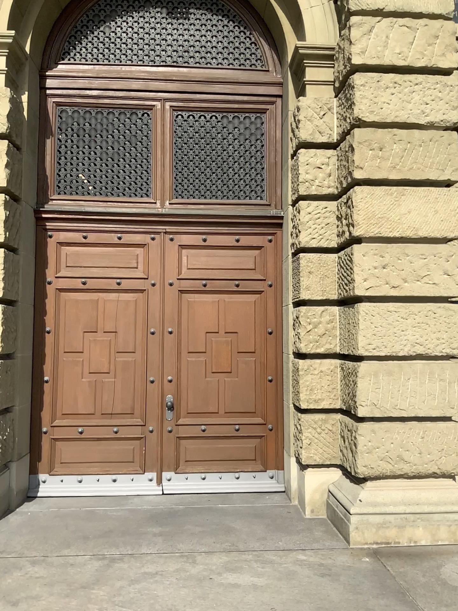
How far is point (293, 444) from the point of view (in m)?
4.98

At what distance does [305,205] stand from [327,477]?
2543 mm

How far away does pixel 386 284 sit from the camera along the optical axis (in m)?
4.37

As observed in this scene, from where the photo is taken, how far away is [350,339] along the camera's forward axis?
178 inches

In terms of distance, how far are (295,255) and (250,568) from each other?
2.75 metres

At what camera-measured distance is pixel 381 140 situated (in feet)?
14.6

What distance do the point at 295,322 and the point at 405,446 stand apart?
146 centimetres

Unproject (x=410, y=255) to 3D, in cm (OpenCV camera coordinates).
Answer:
(157, -37, 437)

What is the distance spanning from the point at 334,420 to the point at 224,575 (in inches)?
67.4

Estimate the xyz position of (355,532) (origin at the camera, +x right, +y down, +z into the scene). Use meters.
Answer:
(1.00, 1.84, 4.00)

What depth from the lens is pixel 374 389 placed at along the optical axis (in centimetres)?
432

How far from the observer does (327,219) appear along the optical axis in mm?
4789

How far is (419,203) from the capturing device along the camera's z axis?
4.39 m

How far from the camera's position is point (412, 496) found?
13.5ft

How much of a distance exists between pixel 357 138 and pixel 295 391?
240cm

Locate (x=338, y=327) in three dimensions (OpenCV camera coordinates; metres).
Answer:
(1.00, 0.25, 4.59)

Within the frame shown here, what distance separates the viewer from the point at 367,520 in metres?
4.02
